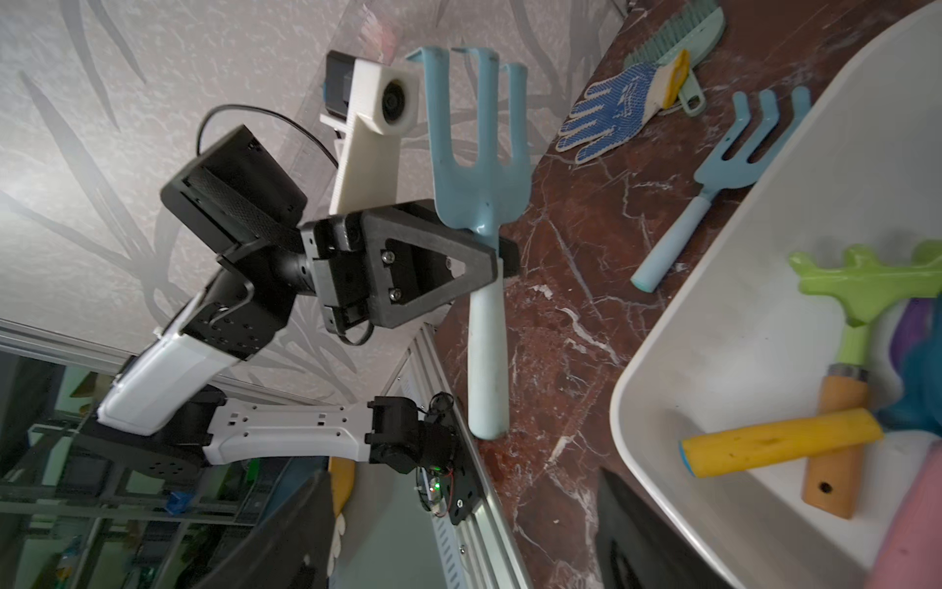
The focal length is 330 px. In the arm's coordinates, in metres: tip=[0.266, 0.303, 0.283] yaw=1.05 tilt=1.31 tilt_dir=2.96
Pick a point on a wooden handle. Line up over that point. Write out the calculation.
Wooden handle: pixel (835, 469)
Spot straight below the gripper: (773, 544)
Offset right in the image ≈ 0.051 m
Offset up in the image ≈ 0.033 m
Image right, in the arm's axes = (cos(yaw), sin(yaw)) = (cos(1.05), sin(1.05)) = (0.498, 0.867)
Image up, in the arm's axes = (-sin(yaw), cos(yaw)) = (-0.867, 0.498)
Move = offset right · image right + offset up · image up = 0.051 · (0.498, 0.867) + 0.033 · (-0.867, 0.498) = (-0.003, 0.061) m
New position = tip + move = (0.266, 0.303) + (-0.003, 0.061) = (0.263, 0.364) m
Length of the move = √((-0.003)² + 0.061²) = 0.061 m
Already lined up (within 0.02 m)? 0.061 ≥ 0.02, so no
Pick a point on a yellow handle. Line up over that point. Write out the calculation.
Yellow handle: pixel (753, 446)
Spot straight below the gripper: (773, 544)
Offset right in the image ≈ 0.023 m, ignoring height (the point only appears left of the landing spot because of the viewpoint)
Offset up in the image ≈ 0.046 m
Image right, in the arm's axes = (cos(yaw), sin(yaw)) = (cos(1.05), sin(1.05)) = (0.498, 0.867)
Image up, in the arm's axes = (-sin(yaw), cos(yaw)) = (-0.867, 0.498)
Move = offset right · image right + offset up · image up = 0.023 · (0.498, 0.867) + 0.046 · (-0.867, 0.498) = (-0.028, 0.043) m
New position = tip + move = (0.266, 0.303) + (-0.028, 0.043) = (0.238, 0.346) m
Length of the move = √((-0.028)² + 0.043²) = 0.051 m
Already lined up (within 0.02 m)? 0.051 ≥ 0.02, so no
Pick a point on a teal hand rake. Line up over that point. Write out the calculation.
Teal hand rake: pixel (482, 195)
Spot straight below the gripper: (773, 544)
Offset right in the image ≈ 0.012 m, ignoring height (the point only appears left of the landing spot because of the viewpoint)
Offset up in the image ≈ 0.119 m
Image right, in the arm's axes = (cos(yaw), sin(yaw)) = (cos(1.05), sin(1.05)) = (0.498, 0.867)
Image up, in the arm's axes = (-sin(yaw), cos(yaw)) = (-0.867, 0.498)
Move = offset right · image right + offset up · image up = 0.012 · (0.498, 0.867) + 0.119 · (-0.867, 0.498) = (-0.097, 0.070) m
New position = tip + move = (0.266, 0.303) + (-0.097, 0.070) = (0.169, 0.373) m
Length of the move = √((-0.097)² + 0.070²) = 0.120 m
Already lined up (within 0.02 m)? 0.120 ≥ 0.02, so no
